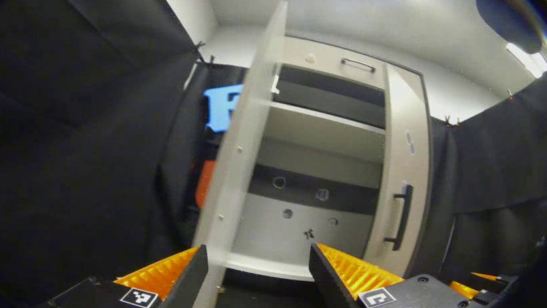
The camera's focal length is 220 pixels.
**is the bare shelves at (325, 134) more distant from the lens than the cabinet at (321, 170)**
no

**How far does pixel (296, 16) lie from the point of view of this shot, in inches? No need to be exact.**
approx. 65 in

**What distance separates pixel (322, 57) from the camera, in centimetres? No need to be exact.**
approx. 58 cm

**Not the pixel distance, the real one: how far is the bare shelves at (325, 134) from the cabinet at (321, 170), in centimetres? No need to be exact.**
approx. 17 cm

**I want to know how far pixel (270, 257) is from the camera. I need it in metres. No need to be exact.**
approx. 0.64 m

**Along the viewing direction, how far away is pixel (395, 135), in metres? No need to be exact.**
approx. 0.40 m

